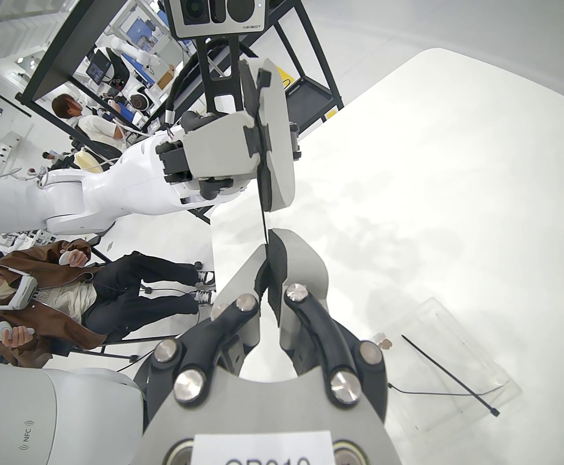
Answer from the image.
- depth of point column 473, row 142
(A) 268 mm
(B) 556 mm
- (A)
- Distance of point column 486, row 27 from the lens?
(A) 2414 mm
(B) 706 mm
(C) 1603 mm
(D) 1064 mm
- (D)
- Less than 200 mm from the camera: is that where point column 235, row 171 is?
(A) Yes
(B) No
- (A)
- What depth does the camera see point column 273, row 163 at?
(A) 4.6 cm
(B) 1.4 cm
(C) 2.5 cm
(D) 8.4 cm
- (D)
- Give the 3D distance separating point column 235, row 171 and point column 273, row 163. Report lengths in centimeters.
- 1.7 cm
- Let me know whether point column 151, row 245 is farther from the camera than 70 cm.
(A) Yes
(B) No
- (A)
